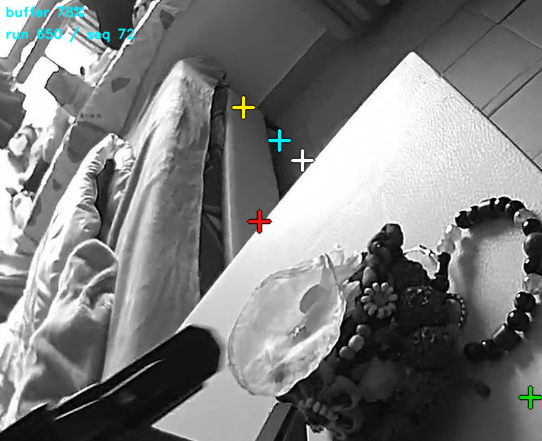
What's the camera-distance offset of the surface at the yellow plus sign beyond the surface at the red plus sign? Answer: ~562mm
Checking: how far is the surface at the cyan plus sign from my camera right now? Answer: ~1766mm
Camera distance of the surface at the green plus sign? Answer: ~147mm
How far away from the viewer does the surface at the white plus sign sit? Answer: ~1552mm
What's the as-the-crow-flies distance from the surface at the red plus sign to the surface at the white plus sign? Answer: ~479mm
